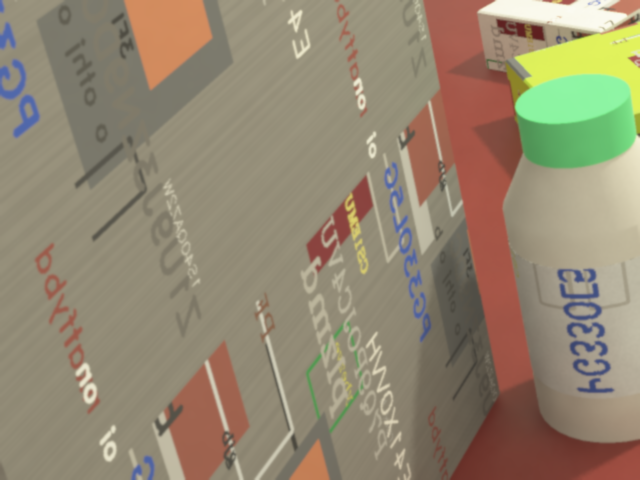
How much distance separates the camera from the surface at [131, 224]?
=> About 11.6 in
What's the z-distance of the bottle at [580, 253] from the camera?
=> About 15.9 in
How far off is the surface at [131, 224] from the bottle at [580, 253]?
=> About 5.9 in
The surface at [557, 213] vs the surface at [229, 467], which is nearer the lens?
=> The surface at [229, 467]
